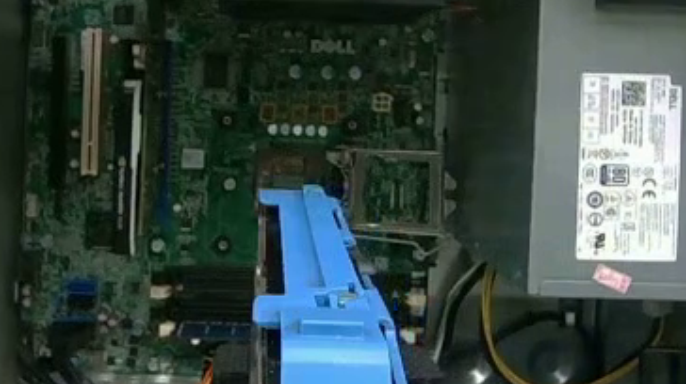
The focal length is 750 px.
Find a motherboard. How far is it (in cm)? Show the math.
Pixel: (174, 104)
Opposite edges: (29, 162), (444, 179)
Size in pixels = sqrt((444 - 29)**2 + (179 - 162)**2) = 415 px
Real size ~ 24.2 cm
Depth = focal length * real size / size in pixels = 750 * 24.2 / 415 = 43.7 cm
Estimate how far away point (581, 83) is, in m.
0.307
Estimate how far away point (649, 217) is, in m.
0.307
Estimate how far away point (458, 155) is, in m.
0.421
